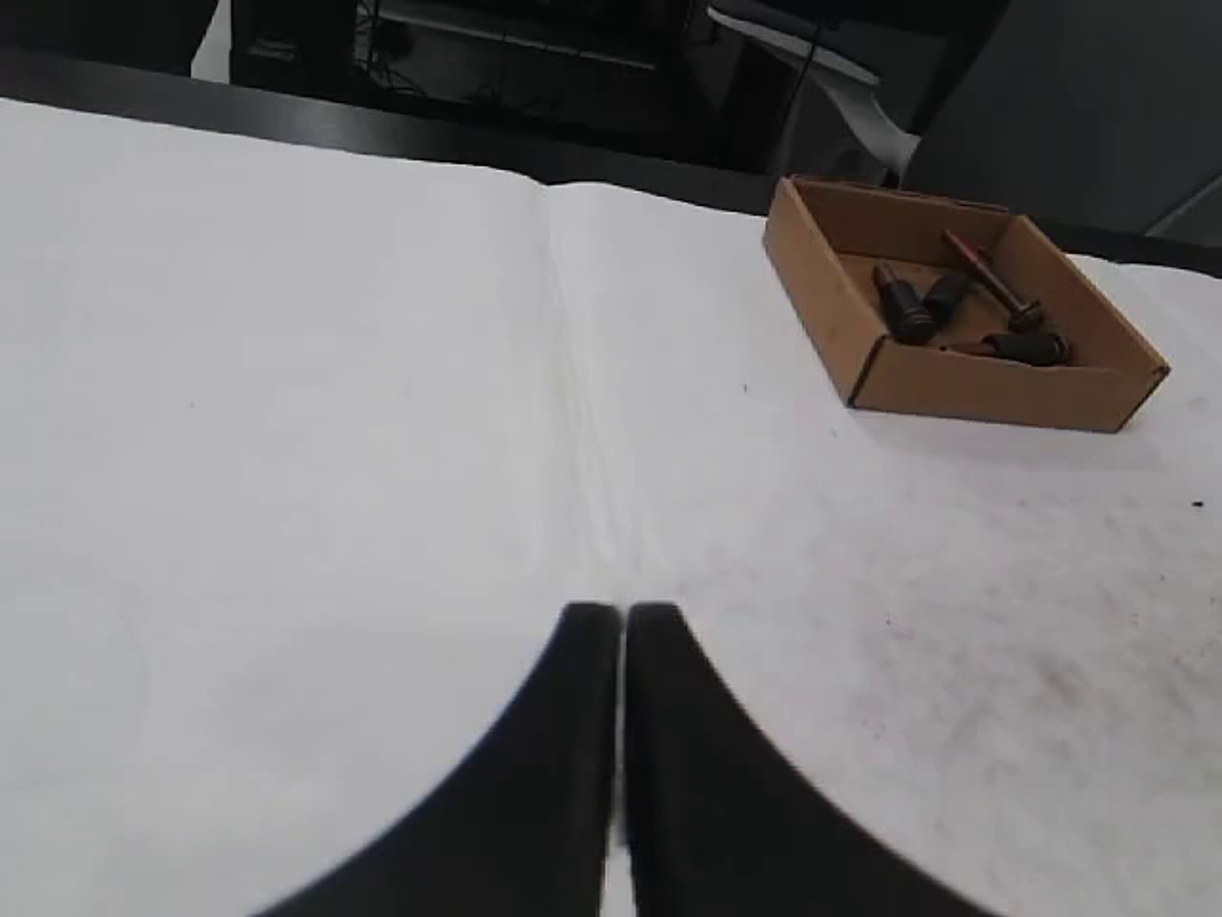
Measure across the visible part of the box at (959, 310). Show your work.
Actual size ≈ 17.2 cm
Edges: (784, 286), (1142, 337)
Size in the image = √((1142 - 784)² + (337 - 286)²) = 362 px
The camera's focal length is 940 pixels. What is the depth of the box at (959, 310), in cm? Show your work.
Distance from the camera = focal length · actual size / size in the image = 940 · 17.2 / 362 = 44.7 cm
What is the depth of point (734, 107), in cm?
246.7
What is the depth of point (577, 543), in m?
0.319
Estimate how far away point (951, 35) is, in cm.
139.0
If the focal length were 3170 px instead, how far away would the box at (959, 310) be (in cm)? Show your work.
Distance from the camera = focal length · actual size / size in the image = 3170 · 17.2 / 362 = 150.6 cm
